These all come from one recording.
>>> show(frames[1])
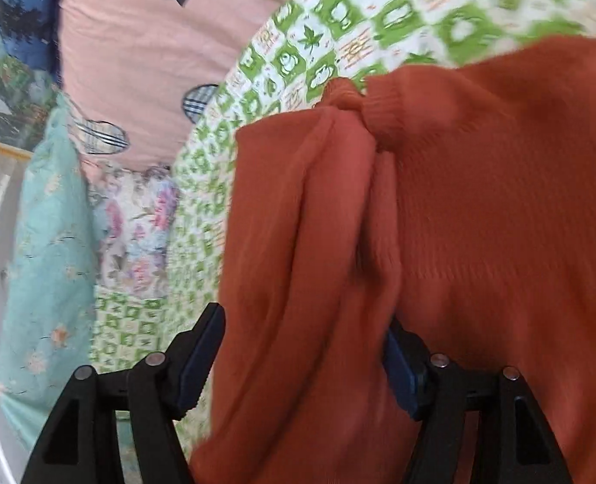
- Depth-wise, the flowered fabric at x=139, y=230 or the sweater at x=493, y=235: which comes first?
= sweater
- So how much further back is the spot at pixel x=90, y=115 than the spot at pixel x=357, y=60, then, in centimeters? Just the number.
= 19.7
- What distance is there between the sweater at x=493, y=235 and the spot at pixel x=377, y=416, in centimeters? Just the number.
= 8.1
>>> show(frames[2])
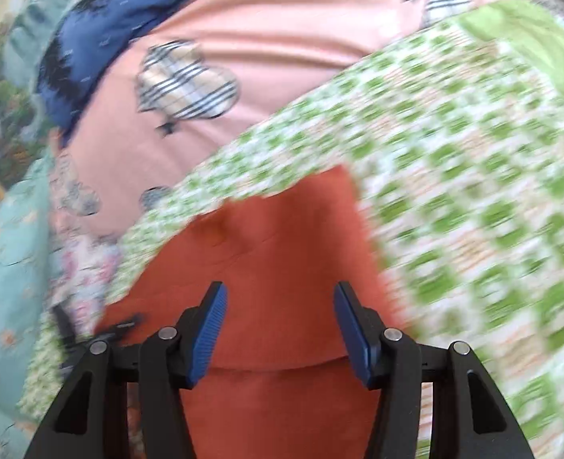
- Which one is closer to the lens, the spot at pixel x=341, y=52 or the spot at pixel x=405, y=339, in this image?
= spot at pixel x=405, y=339
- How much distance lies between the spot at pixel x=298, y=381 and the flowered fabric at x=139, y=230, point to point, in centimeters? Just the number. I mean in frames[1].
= 63.2
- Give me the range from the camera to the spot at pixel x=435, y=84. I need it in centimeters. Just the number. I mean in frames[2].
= 24.9
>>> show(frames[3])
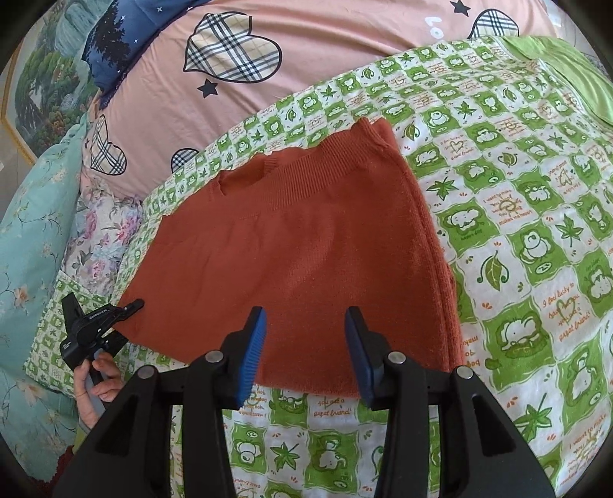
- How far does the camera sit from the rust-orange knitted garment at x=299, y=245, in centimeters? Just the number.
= 22.1
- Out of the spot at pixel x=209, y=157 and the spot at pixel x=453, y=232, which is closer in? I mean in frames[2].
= spot at pixel x=453, y=232
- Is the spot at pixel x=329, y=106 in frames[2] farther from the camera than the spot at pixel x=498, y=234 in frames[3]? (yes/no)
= Yes
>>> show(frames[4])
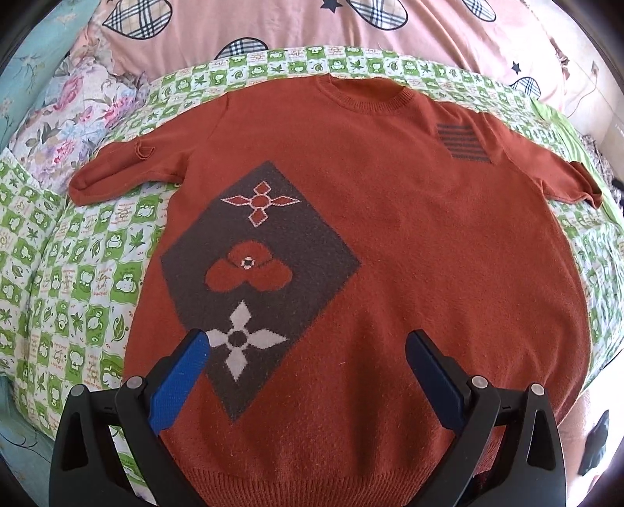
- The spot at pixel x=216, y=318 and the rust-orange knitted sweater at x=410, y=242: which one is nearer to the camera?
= spot at pixel x=216, y=318
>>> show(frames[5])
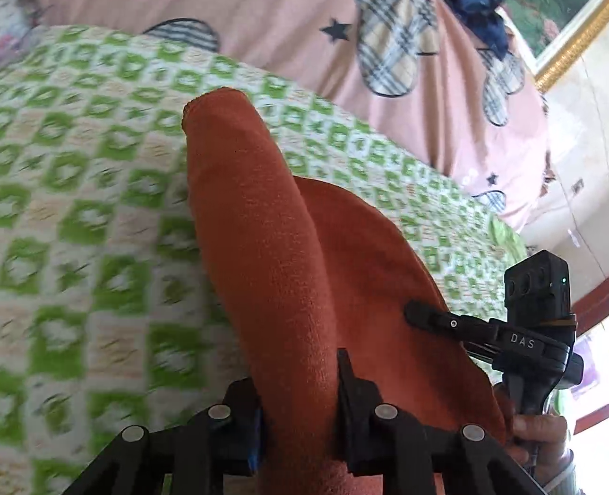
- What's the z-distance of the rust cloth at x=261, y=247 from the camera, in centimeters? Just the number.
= 11.7
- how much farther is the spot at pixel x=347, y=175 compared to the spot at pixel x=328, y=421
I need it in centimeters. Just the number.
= 33.3
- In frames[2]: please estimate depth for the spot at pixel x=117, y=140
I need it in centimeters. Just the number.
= 44.0
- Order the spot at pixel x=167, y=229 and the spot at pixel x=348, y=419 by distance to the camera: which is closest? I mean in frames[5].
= spot at pixel x=348, y=419
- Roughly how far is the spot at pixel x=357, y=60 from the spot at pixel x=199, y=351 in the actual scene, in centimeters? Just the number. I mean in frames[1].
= 20.4
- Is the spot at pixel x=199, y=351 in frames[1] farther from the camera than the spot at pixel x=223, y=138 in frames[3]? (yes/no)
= No
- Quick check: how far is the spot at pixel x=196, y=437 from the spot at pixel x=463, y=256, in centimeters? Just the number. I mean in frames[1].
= 41.8
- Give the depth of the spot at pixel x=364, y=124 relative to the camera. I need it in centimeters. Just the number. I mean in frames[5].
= 46.4
